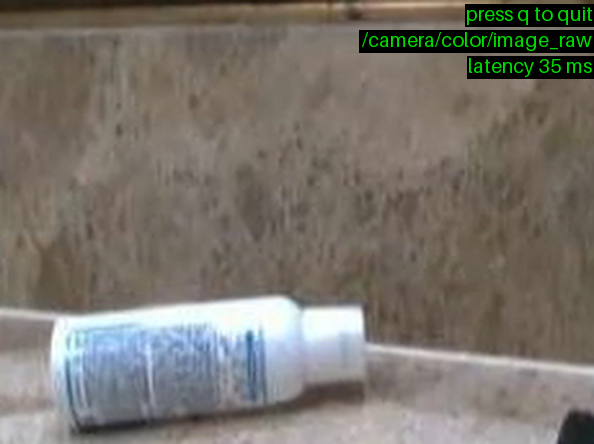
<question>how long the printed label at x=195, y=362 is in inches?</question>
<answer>Approx. 3.3 inches.</answer>
